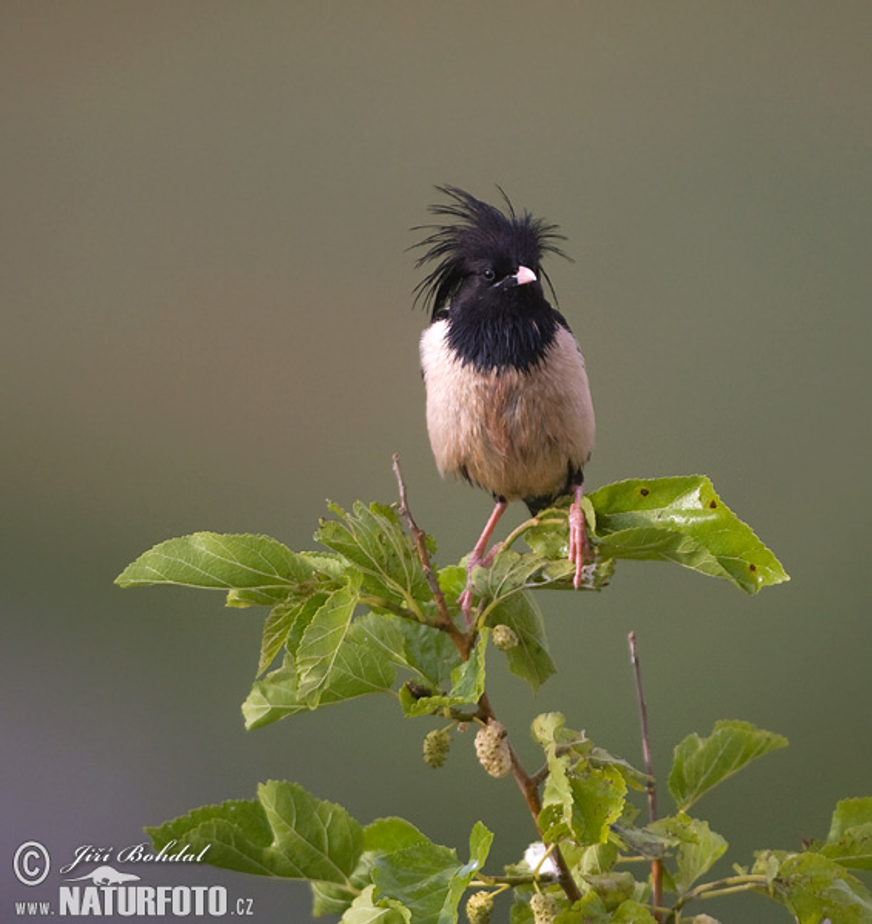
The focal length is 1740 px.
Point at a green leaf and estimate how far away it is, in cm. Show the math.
Pixel: (273, 835)
Edges: (147, 829), (362, 841)
Size in pixels = √((362 - 147)² + (841 - 829)²) = 215 px
True size ≈ 6.3 cm
Depth = focal length × true size / size in pixels = 1740 × 6.3 / 215 = 51.0 cm
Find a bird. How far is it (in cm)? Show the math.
Pixel: (503, 367)
Edges: (466, 191), (576, 585)
Size in pixels = √((576 - 466)² + (585 - 191)²) = 409 px
True size ≈ 15.9 cm
Depth = focal length × true size / size in pixels = 1740 × 15.9 / 409 = 67.6 cm
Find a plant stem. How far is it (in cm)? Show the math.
Pixel: (482, 706)
Edges: (393, 456), (575, 900)
Size in pixels = √((575 - 393)² + (900 - 456)²) = 480 px
True size ≈ 13.4 cm
Depth = focal length × true size / size in pixels = 1740 × 13.4 / 480 = 48.6 cm
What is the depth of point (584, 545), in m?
0.509
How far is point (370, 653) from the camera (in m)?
0.514
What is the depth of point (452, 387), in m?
0.678
